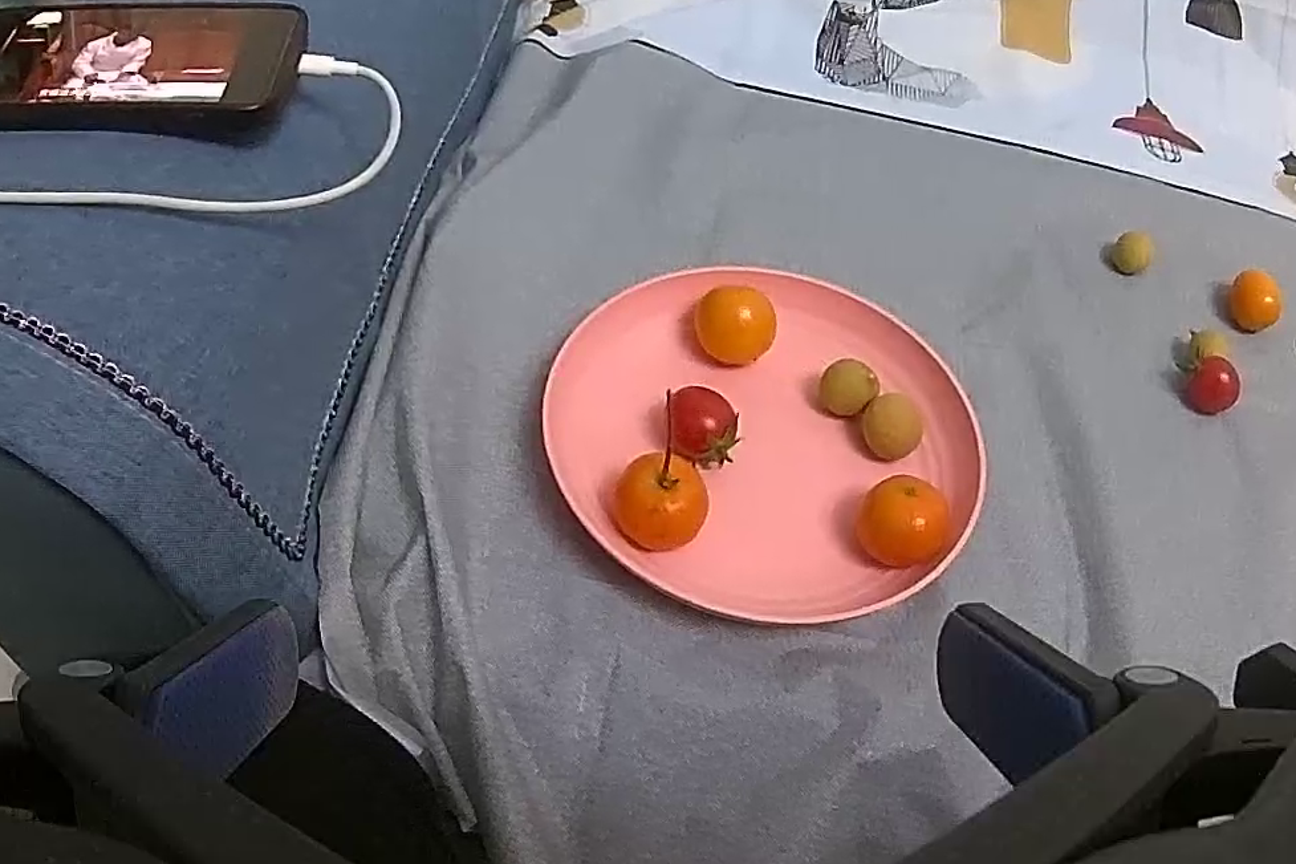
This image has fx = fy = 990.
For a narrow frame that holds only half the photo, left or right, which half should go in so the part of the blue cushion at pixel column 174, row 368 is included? Left
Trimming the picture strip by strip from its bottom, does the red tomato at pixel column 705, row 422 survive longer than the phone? No
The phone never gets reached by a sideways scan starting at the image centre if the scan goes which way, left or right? Right
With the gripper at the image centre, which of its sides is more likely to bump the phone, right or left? Left
